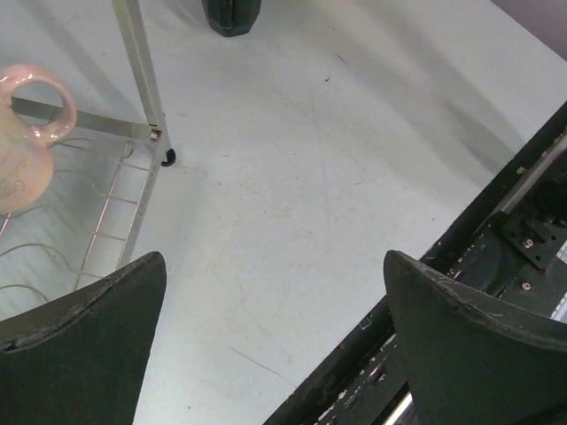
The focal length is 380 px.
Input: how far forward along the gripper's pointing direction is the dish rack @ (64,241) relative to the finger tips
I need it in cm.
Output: 14.6
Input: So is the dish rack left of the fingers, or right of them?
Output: left
